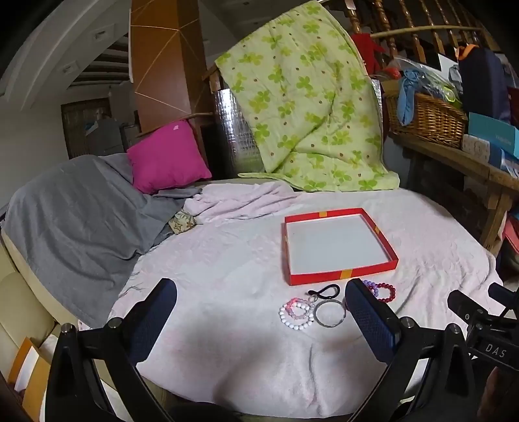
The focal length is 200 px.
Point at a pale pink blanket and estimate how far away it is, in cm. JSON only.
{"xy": [220, 201], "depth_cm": 80.8}
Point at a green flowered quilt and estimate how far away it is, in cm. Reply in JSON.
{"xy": [298, 80], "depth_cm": 85.9}
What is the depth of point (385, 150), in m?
1.01
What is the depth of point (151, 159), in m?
0.83
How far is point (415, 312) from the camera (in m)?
0.28
